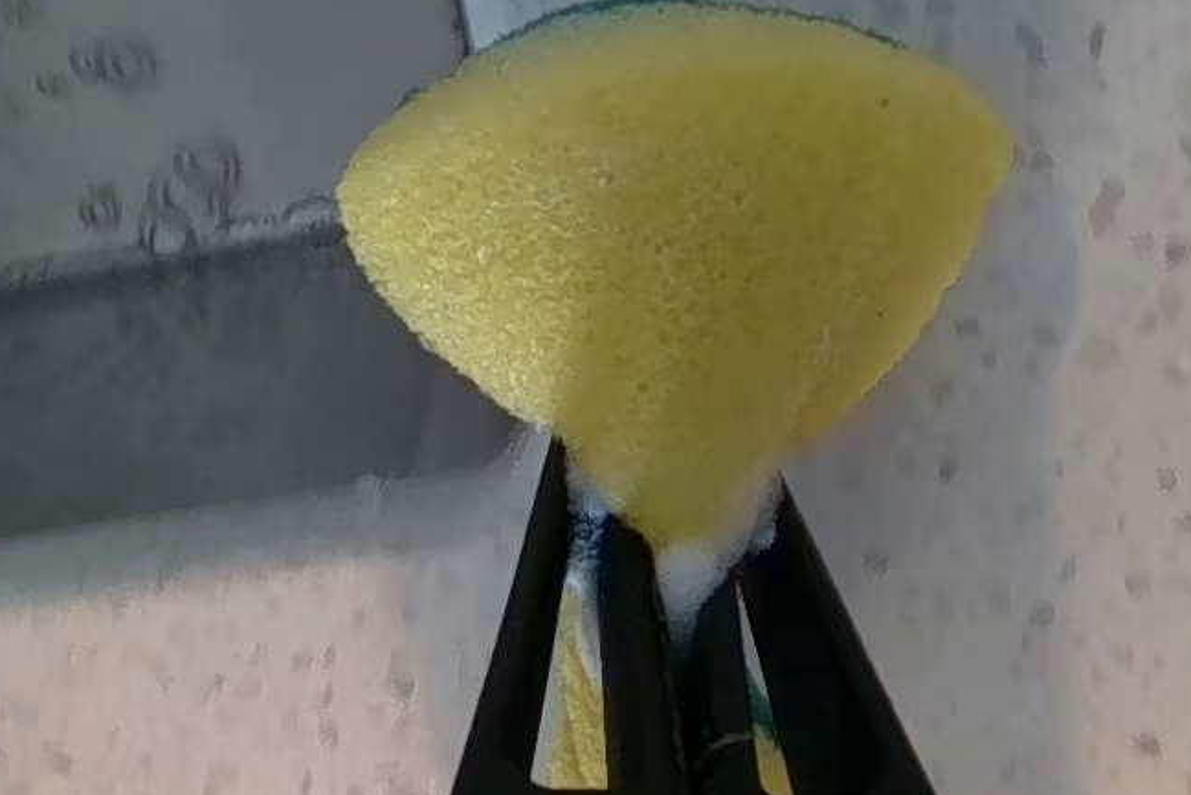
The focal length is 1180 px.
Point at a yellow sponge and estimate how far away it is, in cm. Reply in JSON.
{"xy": [663, 208], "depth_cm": 9.7}
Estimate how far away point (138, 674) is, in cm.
15.7
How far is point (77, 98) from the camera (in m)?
0.34
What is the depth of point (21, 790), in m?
0.16
